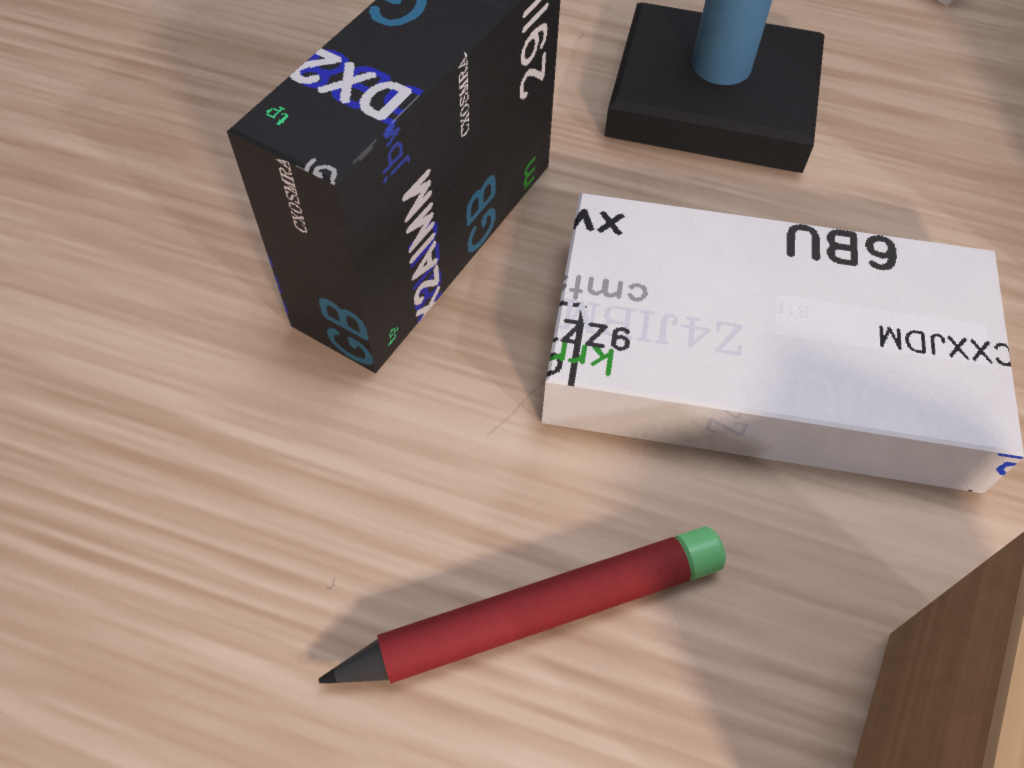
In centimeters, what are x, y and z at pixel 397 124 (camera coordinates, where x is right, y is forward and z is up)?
(-2.3, 18.2, 5.3)

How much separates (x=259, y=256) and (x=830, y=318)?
0.502 feet

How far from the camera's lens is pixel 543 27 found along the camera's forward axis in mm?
221

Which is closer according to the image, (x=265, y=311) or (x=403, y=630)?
(x=403, y=630)

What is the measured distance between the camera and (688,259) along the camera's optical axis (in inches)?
8.92

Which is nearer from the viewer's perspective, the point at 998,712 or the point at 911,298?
the point at 998,712

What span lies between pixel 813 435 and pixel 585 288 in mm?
64

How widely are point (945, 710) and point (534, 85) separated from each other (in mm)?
169

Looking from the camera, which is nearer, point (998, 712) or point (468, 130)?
point (998, 712)

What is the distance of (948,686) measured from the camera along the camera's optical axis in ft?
0.496

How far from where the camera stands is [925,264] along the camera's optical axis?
0.227 m

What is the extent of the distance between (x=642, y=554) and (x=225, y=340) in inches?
4.78

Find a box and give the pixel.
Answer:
(785,344)

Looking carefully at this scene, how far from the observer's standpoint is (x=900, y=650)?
0.185 meters

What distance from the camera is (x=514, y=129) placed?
0.235 m

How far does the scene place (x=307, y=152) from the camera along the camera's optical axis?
0.580ft

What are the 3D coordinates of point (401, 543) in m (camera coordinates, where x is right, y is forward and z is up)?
(-0.026, 0.208, -0.037)

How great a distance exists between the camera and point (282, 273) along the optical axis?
8.52 inches
